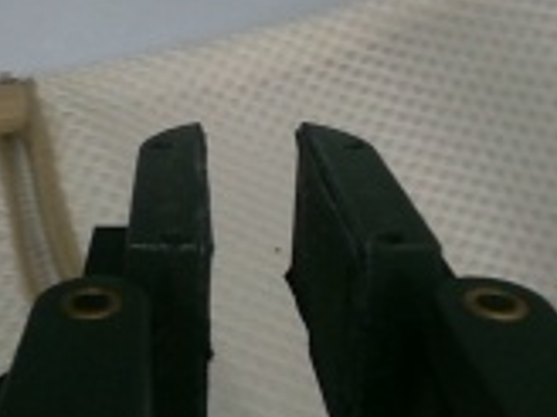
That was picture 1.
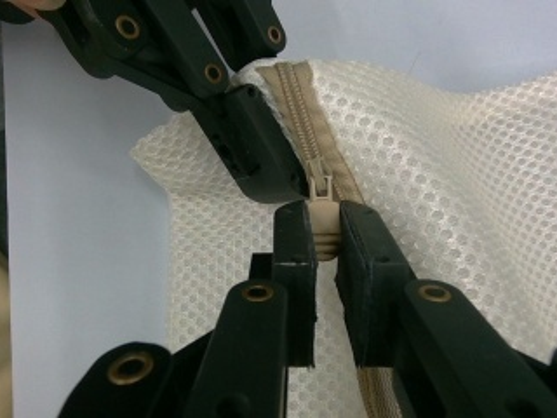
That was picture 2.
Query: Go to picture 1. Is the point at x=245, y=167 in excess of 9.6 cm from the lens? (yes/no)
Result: Yes.
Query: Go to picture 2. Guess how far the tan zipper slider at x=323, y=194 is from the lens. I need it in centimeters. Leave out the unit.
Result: 10.0
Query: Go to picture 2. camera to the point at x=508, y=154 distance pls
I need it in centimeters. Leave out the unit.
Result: 15.4
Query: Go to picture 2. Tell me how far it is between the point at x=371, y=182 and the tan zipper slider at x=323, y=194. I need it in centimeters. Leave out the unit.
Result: 1.4
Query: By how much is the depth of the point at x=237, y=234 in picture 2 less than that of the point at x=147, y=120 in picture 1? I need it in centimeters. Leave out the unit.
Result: 3.6
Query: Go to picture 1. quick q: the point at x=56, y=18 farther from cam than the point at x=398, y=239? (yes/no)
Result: Yes.
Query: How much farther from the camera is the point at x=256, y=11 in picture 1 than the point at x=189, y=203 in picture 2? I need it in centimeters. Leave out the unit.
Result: 4.8
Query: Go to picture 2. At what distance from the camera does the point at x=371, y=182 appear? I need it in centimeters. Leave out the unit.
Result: 10.1
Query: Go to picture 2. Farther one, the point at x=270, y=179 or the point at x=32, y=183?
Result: point at x=32, y=183
